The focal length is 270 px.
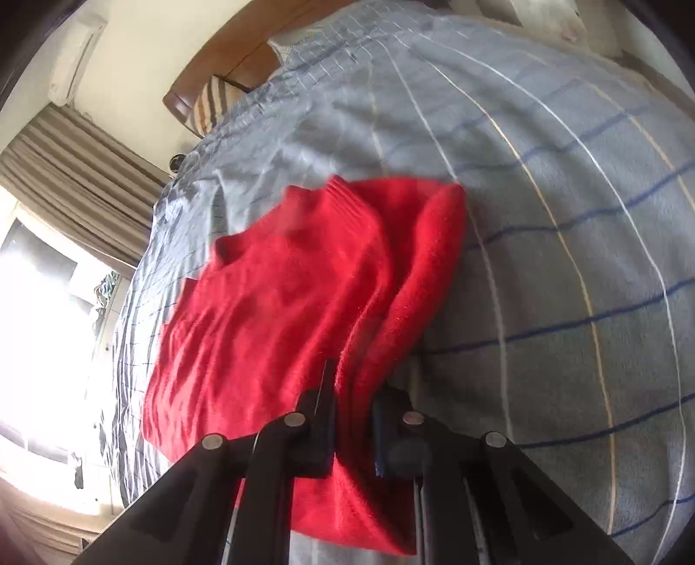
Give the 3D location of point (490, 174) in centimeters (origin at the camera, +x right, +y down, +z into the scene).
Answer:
(8.2, -7.2, 13.0)

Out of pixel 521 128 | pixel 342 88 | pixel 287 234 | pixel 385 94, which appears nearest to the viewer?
pixel 521 128

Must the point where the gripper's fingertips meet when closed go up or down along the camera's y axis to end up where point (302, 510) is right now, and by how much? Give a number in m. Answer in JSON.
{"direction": "down", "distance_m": 0.078}

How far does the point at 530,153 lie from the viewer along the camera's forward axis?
0.383 ft

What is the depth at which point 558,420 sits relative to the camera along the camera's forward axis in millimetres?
75

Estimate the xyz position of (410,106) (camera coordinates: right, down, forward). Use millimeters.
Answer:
(59, -192, 212)

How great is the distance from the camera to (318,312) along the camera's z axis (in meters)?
0.16

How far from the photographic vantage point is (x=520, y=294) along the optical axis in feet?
0.34

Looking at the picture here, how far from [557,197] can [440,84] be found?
0.658 feet

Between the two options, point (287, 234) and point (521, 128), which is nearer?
point (521, 128)

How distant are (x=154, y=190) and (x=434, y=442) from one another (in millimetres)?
2600

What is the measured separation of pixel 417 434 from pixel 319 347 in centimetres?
7.8

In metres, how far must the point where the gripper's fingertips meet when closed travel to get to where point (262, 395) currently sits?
0.06

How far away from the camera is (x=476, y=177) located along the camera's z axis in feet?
0.44

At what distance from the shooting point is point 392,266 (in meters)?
0.13

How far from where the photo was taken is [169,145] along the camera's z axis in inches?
59.85

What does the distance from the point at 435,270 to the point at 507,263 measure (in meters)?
0.04

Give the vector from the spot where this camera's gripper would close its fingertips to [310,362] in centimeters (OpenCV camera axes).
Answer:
(-2.2, -0.3, 0.7)

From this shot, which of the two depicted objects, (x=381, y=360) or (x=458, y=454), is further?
(x=381, y=360)

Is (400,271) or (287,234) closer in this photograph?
(400,271)

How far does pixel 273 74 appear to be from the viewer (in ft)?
3.00

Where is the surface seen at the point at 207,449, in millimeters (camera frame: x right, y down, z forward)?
(-42, 44, 62)

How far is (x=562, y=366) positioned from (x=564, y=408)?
0.02 m

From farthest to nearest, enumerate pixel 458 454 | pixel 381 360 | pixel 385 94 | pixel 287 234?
pixel 385 94 → pixel 287 234 → pixel 381 360 → pixel 458 454

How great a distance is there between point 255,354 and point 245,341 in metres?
0.02

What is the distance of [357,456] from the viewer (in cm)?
9.1

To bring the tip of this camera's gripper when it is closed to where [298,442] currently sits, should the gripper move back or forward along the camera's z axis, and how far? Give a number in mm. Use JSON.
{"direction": "back", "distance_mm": 58}
